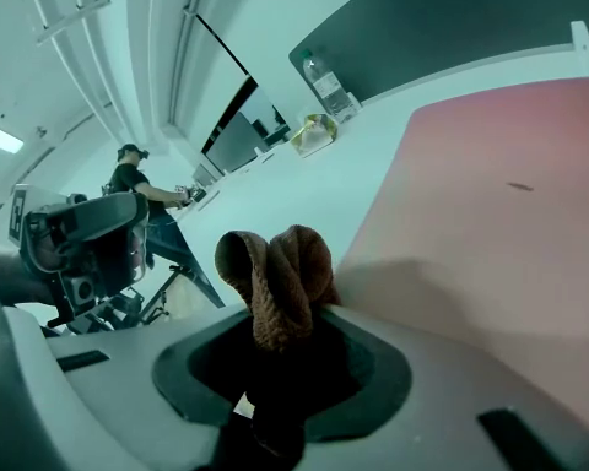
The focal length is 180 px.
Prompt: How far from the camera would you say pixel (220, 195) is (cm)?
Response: 88.4

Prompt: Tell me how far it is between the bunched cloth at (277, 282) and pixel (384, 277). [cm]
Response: 8.2

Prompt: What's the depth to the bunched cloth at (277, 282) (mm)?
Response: 90

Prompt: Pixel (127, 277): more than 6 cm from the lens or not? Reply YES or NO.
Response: YES.

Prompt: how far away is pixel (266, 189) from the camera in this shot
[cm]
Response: 44.8

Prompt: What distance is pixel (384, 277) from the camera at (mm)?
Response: 128

